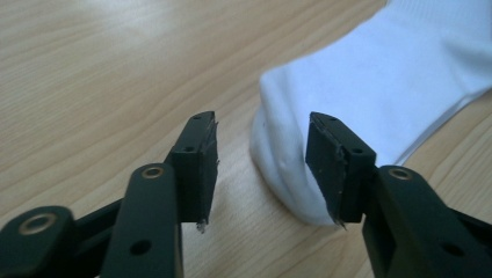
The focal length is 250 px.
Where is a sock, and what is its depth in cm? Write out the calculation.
Position in the image: (395, 77)
Edge pixels: (335, 42), (421, 142)
Size in the image = √((421 - 335)² + (142 - 42)²) = 132 px
Physical size ≈ 8.3 cm
Depth = focal length · physical size / size in the image = 250 · 8.3 / 132 = 15.7 cm
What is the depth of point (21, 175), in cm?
13.7
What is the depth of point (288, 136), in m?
0.110
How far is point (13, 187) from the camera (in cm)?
13.4
